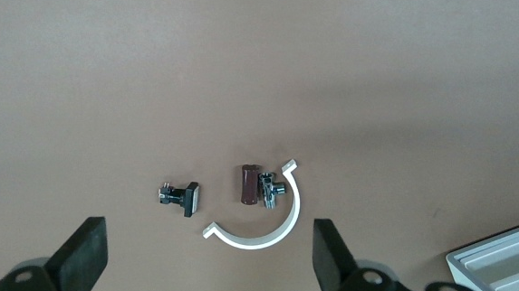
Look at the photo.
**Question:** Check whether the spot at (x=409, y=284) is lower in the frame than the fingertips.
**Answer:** Yes.

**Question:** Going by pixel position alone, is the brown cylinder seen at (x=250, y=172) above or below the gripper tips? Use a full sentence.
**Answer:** The brown cylinder seen at (x=250, y=172) appears above the gripper tips in the 2D image.

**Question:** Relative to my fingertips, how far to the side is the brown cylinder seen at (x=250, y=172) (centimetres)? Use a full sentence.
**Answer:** The arm's lateral step to align the jaws with the brown cylinder seen at (x=250, y=172) is 3.9 centimetres right.

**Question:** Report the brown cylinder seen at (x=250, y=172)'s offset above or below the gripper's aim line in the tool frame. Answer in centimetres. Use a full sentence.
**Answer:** The up/down offset of the brown cylinder seen at (x=250, y=172) from the tool axis, in the gripper's own frame, is 8.0 centimetres down.

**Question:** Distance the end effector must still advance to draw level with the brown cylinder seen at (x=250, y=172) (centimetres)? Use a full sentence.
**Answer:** In the gripper's forward direction, the gap from the tips to the brown cylinder seen at (x=250, y=172) measures 39.9 centimetres.

